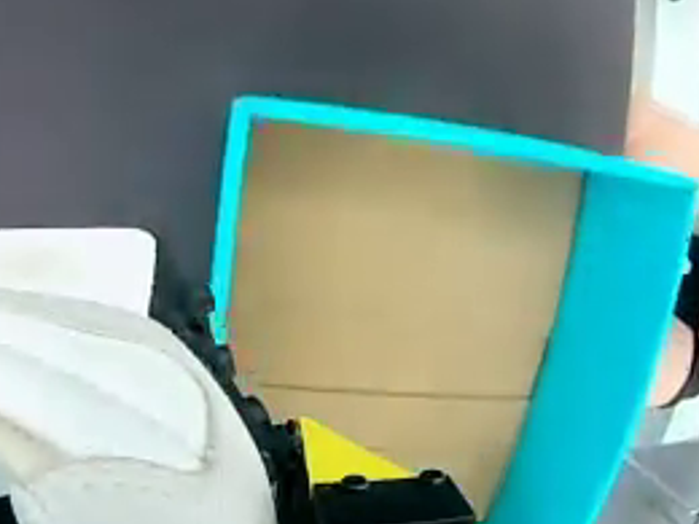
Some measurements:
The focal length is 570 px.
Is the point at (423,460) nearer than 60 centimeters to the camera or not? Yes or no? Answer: yes
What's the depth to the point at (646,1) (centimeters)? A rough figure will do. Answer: 126
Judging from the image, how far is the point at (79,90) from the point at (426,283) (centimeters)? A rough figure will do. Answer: 30
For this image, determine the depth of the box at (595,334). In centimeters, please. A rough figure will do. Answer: 42
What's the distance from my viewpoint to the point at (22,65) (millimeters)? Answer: 344
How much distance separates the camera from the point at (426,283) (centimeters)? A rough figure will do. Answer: 44
